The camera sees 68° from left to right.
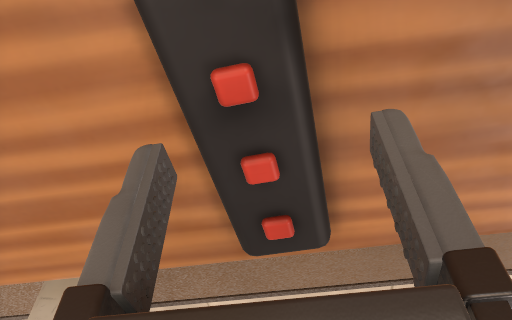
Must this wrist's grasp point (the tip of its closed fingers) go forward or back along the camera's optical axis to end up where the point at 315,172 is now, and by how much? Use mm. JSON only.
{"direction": "forward", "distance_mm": 52}

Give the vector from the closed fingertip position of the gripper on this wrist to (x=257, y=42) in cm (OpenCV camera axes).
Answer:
(-0.3, -3.7, 0.4)

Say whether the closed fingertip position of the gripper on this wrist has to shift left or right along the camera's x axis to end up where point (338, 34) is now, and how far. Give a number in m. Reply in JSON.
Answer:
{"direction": "right", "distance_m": 0.029}

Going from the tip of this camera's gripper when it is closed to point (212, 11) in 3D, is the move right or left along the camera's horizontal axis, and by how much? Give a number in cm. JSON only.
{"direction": "left", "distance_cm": 1.8}

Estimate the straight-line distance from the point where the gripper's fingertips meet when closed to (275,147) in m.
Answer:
0.04

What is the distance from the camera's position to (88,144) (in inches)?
7.43

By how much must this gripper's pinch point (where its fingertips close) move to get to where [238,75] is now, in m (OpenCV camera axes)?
(-0.010, -0.026, 0.006)

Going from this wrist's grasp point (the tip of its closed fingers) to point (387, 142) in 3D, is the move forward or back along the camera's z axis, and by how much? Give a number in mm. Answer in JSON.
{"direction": "back", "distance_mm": 22}

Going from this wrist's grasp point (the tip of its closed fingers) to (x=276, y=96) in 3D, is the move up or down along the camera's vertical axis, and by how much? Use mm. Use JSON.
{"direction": "up", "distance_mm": 20}

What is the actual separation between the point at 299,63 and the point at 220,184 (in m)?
0.07

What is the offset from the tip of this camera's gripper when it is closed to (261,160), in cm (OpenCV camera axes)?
(-0.1, 0.5, 3.6)

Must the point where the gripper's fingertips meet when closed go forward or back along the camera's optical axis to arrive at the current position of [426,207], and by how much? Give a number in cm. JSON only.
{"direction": "back", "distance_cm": 4.1}

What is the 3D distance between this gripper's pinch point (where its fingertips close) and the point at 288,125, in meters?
0.03

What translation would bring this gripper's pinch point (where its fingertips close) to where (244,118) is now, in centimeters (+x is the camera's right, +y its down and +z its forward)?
(-0.9, -1.2, 2.7)

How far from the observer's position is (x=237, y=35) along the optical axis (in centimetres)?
13.3

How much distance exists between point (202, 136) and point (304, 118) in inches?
1.75

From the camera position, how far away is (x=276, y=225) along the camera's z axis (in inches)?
7.75

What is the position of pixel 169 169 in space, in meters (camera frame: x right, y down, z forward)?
(-0.030, 0.003, 0.130)

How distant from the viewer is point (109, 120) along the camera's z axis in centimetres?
17.9

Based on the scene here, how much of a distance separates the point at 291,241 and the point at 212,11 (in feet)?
0.45
